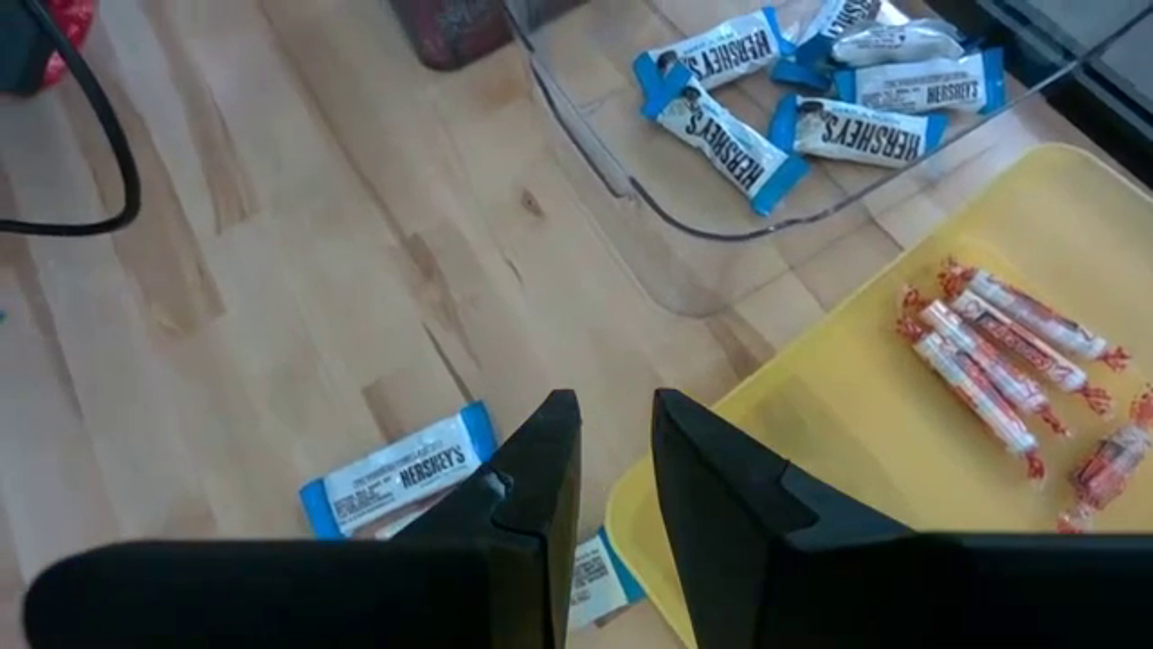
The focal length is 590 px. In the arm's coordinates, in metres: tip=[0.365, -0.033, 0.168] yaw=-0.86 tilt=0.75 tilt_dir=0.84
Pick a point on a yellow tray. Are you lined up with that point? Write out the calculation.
Yellow tray: pixel (847, 406)
Spot straight below the gripper: (644, 502)
Offset right in the image ≈ 0.097 m
Offset up in the image ≈ 0.043 m
Image right, in the arm's axes = (cos(yaw), sin(yaw)) = (cos(-0.86), sin(-0.86)) = (0.652, -0.758)
Image up, in the arm's axes = (-sin(yaw), cos(yaw)) = (0.758, 0.652)
Move = offset right * image right + offset up * image up = 0.097 * (0.652, -0.758) + 0.043 * (0.758, 0.652) = (0.096, -0.045) m
New position = tip + move = (0.365, -0.033) + (0.096, -0.045) = (0.461, -0.078) m
Distance to move = sqrt(0.096^2 + (-0.045)^2) = 0.106 m
Lined up (within 0.02 m)? 0.106 >= 0.02, so no
